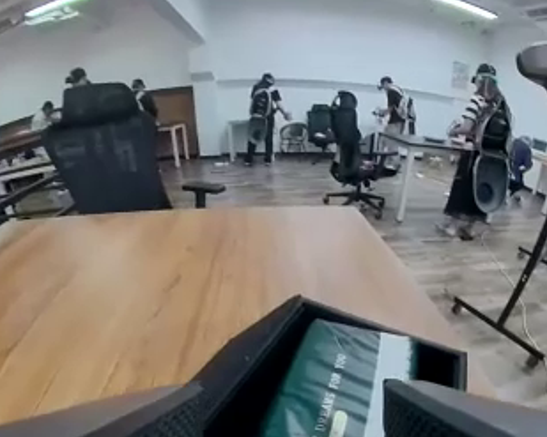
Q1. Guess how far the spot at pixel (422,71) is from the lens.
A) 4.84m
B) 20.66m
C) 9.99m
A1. A) 4.84m

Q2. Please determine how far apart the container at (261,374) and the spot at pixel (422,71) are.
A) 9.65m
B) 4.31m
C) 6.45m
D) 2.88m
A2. C) 6.45m

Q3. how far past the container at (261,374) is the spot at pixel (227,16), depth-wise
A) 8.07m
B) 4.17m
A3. B) 4.17m

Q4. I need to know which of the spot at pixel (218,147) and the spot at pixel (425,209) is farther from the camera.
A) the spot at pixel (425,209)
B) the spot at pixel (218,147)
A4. B) the spot at pixel (218,147)

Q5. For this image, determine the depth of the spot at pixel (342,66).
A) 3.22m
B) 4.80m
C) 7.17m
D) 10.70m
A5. B) 4.80m

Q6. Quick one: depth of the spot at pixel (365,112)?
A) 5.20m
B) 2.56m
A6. A) 5.20m

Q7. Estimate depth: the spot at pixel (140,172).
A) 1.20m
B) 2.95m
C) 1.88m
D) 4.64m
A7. A) 1.20m

